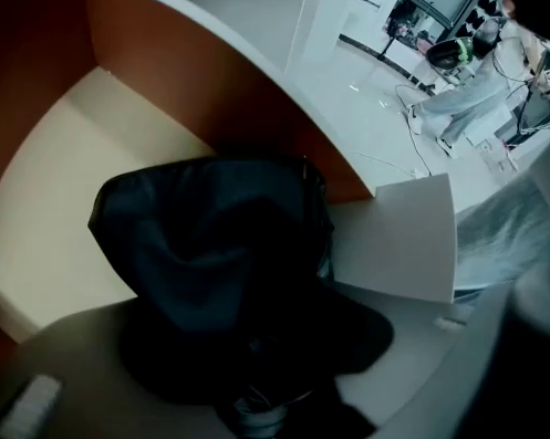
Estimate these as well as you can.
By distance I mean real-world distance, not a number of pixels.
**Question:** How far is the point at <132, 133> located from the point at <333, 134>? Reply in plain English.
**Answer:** roughly 15.4 cm

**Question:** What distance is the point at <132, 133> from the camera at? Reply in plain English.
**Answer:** 9.8 cm from the camera.

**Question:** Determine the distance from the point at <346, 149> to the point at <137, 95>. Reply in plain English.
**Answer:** Around 18.0 cm, point to point.

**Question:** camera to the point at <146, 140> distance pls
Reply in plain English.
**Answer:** Close to 10.5 cm.

